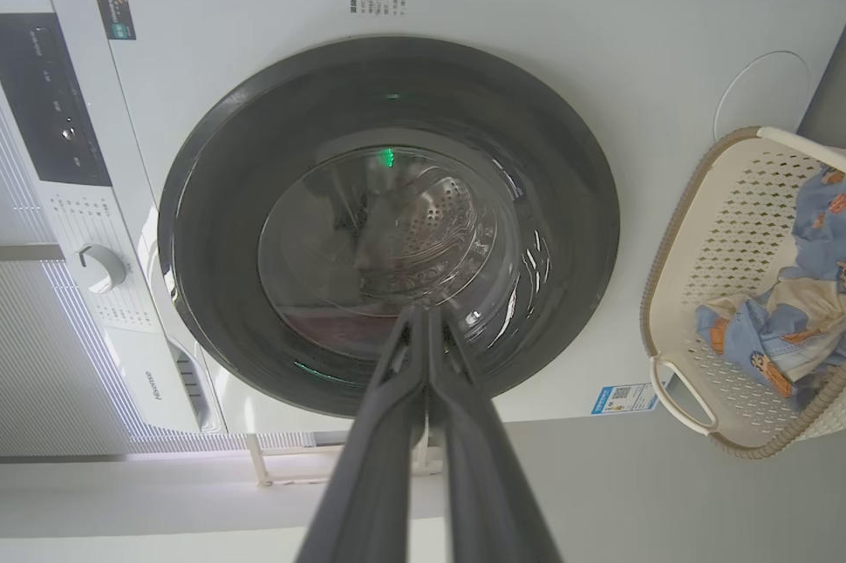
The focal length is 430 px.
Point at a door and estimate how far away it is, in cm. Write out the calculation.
Position in the image: (205, 222)
Edges: (170, 252), (616, 190)
Span in pixels = √((616 - 170)² + (252 - 190)²) = 450 px
Real span ≈ 44.3 cm
Distance = focal length · real span / span in pixels = 430 · 44.3 / 450 = 42.3 cm
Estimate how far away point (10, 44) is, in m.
0.359
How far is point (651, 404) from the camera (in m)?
0.693
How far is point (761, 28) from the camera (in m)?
0.393
